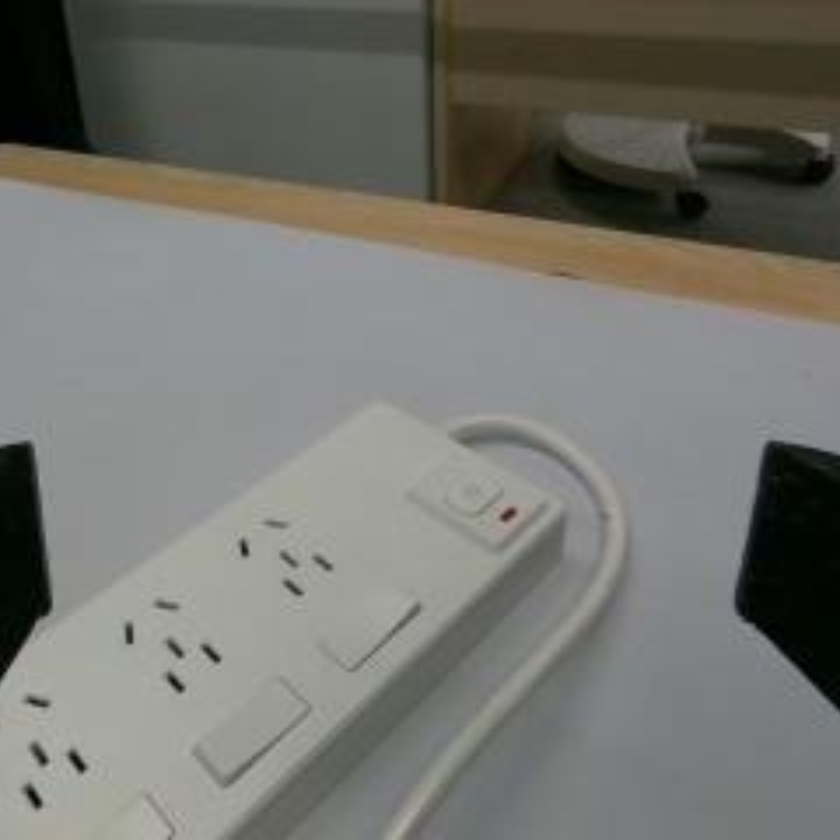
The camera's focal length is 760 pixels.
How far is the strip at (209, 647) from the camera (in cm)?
22.7
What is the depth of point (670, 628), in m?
0.232
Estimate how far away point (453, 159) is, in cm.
147.0
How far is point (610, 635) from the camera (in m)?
0.232
